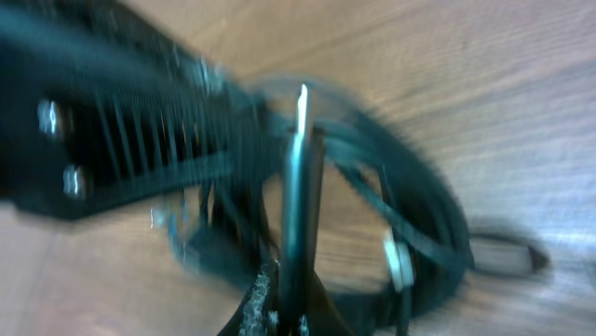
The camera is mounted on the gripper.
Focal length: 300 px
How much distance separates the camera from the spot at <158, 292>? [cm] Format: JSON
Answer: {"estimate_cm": 38.8}
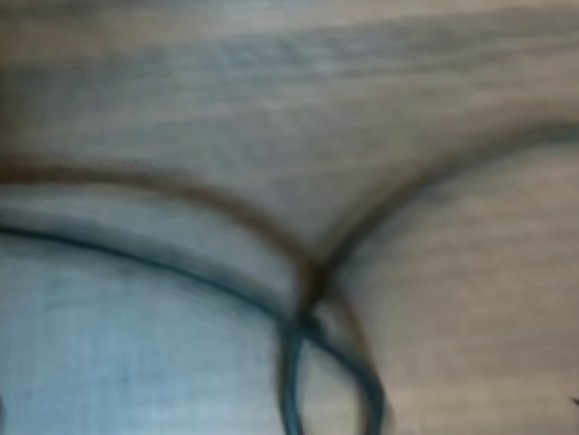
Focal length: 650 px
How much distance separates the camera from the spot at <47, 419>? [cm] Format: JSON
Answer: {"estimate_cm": 14.7}
